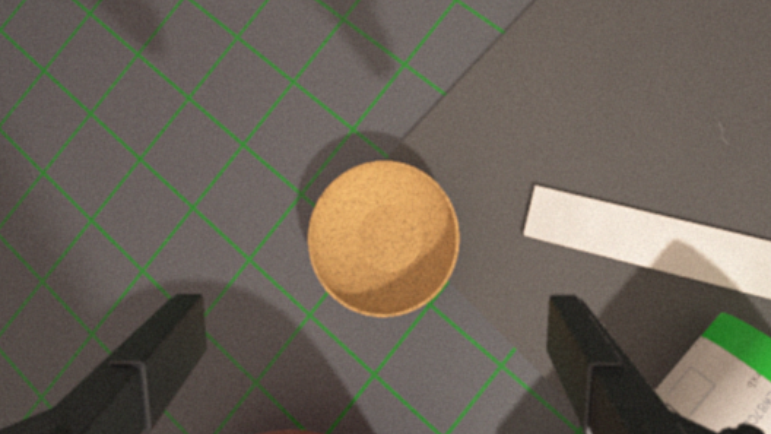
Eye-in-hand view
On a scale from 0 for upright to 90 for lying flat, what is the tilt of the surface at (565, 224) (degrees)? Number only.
90
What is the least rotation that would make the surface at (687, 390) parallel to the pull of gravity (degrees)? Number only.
26
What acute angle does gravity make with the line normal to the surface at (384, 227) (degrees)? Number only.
0
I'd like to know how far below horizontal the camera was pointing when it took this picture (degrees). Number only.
78
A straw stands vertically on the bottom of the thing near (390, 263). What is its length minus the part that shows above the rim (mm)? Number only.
20
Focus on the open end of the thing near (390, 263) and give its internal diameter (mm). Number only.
80
